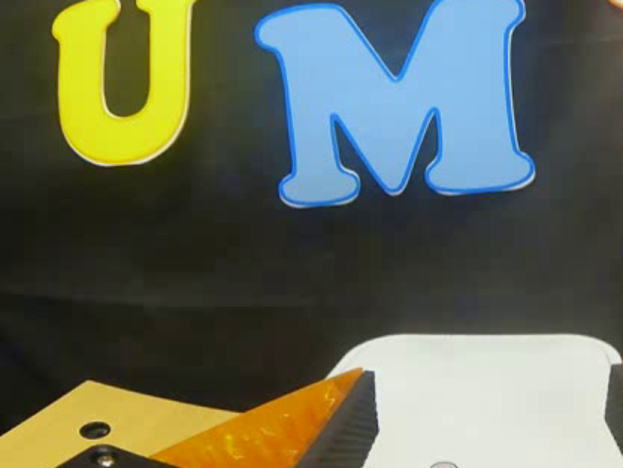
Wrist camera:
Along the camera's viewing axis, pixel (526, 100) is 50.6 centimetres out.
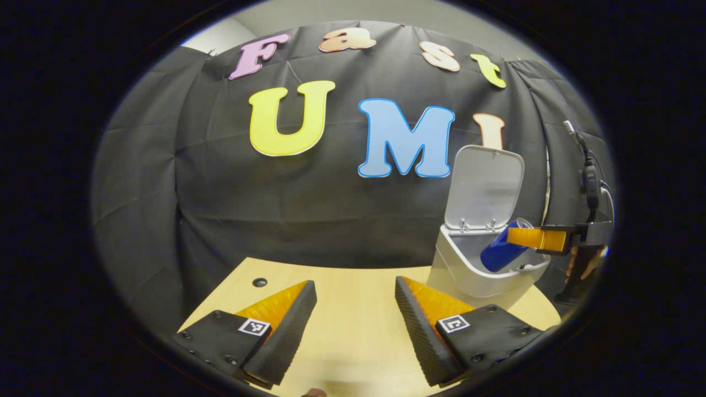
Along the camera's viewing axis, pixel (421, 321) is 7.3 centimetres out.
